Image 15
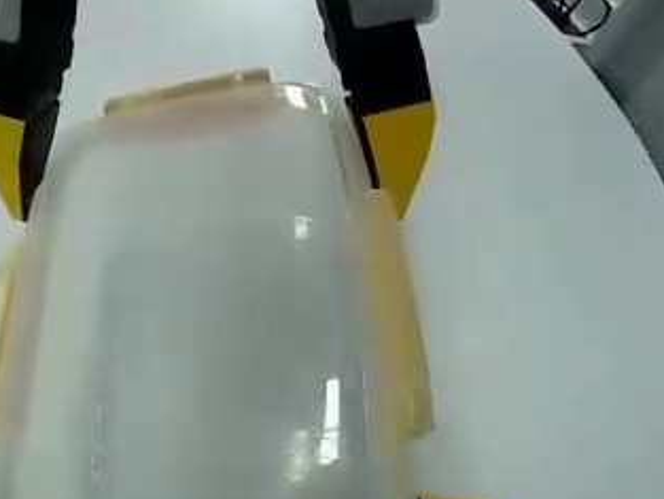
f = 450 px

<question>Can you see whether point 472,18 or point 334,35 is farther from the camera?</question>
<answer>point 472,18</answer>
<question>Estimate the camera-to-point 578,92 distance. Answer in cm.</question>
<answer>about 26.1 cm</answer>
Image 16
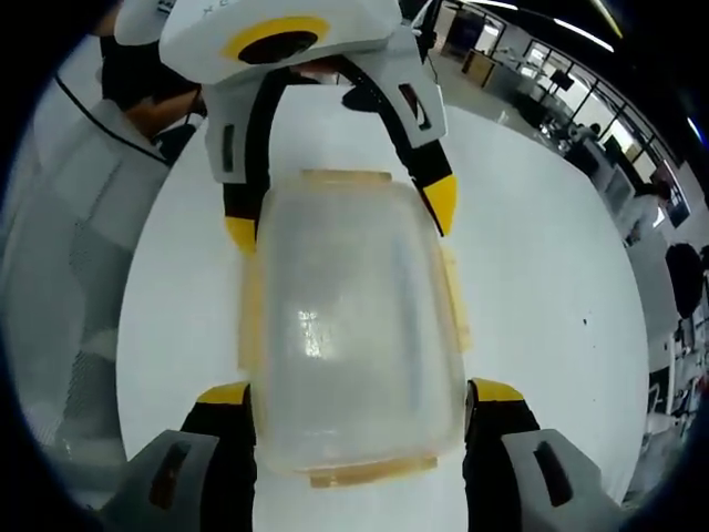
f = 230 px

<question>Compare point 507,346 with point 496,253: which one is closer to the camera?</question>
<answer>point 507,346</answer>
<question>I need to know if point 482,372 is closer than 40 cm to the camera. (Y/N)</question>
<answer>Y</answer>
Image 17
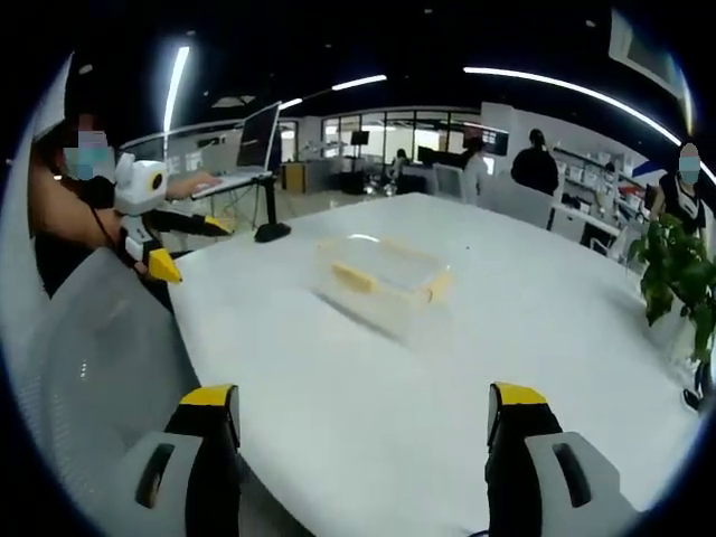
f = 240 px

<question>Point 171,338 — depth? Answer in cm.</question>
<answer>about 25.2 cm</answer>
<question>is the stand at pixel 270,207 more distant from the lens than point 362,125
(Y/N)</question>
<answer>N</answer>
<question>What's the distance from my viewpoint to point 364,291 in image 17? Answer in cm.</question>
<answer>about 28.8 cm</answer>
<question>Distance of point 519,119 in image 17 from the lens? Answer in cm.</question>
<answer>about 341.9 cm</answer>
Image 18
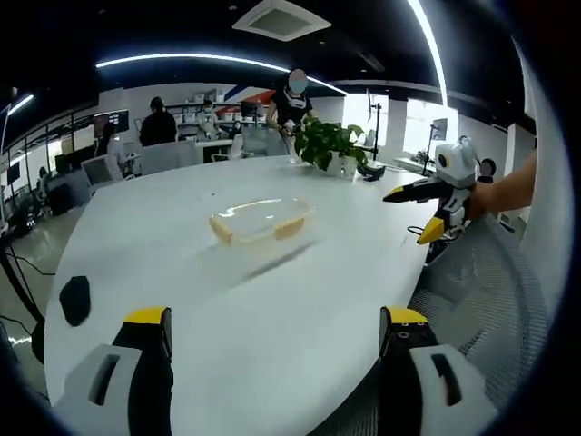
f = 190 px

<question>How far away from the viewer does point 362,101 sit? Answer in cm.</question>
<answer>about 481.2 cm</answer>
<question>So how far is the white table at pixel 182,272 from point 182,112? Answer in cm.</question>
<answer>about 554.1 cm</answer>
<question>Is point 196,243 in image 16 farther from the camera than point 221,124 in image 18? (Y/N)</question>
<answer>N</answer>
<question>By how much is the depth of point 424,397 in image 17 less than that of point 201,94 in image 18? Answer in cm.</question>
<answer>403.8 cm</answer>
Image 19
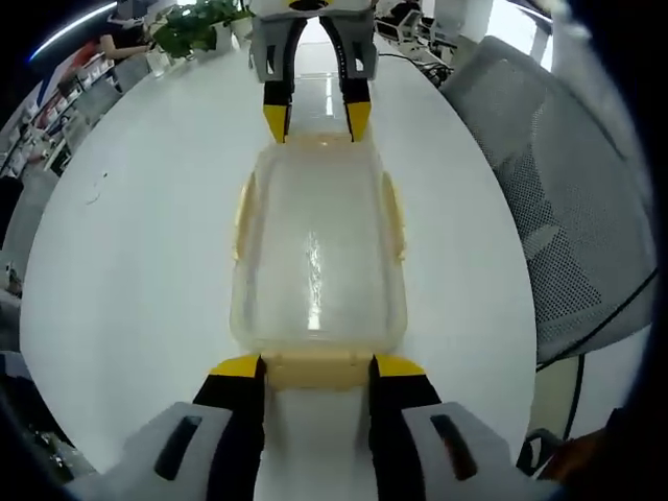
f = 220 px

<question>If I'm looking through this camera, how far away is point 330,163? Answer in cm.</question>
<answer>about 19.6 cm</answer>
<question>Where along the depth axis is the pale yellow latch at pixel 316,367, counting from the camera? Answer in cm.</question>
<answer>about 11.0 cm</answer>
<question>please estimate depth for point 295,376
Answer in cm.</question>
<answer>about 11.0 cm</answer>
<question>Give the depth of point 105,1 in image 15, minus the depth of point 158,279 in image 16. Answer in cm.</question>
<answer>18.9 cm</answer>
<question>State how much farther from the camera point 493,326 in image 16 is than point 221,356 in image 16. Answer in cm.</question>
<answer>about 4.5 cm</answer>
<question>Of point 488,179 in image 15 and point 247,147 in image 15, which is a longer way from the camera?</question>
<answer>point 488,179 in image 15</answer>
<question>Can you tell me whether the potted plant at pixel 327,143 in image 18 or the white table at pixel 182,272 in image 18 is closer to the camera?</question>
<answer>the white table</answer>
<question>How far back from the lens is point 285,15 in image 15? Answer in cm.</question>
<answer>about 30.6 cm</answer>
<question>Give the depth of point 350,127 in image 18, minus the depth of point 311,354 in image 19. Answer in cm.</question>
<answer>73.8 cm</answer>
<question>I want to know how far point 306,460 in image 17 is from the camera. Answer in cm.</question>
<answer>about 14.7 cm</answer>
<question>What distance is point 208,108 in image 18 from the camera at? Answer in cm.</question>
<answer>about 422.4 cm</answer>
